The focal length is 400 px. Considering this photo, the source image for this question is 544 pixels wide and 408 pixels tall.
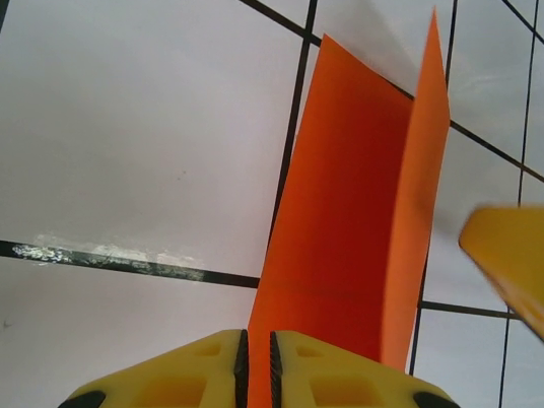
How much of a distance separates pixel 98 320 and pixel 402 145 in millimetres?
156

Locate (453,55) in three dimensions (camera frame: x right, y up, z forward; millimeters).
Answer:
(101, 83, 228)

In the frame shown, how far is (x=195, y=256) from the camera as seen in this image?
13.2 centimetres

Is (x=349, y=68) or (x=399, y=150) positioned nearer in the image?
(x=349, y=68)

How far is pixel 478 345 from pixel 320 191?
156 millimetres

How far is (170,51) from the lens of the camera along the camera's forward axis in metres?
0.127

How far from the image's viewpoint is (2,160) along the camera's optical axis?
100 millimetres

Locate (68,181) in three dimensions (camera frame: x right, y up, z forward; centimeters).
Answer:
(-5.7, 0.6, 10.9)

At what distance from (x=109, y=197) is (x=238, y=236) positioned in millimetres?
47

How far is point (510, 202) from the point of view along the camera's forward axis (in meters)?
0.268

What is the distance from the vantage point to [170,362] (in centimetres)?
7.4

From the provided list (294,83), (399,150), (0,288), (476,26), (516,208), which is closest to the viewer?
(0,288)

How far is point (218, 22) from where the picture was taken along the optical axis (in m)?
0.138

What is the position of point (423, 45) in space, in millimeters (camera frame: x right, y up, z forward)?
(79, 83, 211)

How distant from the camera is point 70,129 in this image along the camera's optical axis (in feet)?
0.359

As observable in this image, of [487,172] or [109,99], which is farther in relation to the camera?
[487,172]

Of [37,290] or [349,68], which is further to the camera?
[349,68]

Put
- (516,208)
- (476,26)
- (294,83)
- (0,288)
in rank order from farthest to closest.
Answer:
1. (476,26)
2. (294,83)
3. (516,208)
4. (0,288)

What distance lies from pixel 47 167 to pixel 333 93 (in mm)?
115

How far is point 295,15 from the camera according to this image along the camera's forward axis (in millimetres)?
159

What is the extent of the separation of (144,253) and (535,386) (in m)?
0.302

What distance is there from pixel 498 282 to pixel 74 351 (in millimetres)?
131

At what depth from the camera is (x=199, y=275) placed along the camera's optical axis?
133 mm
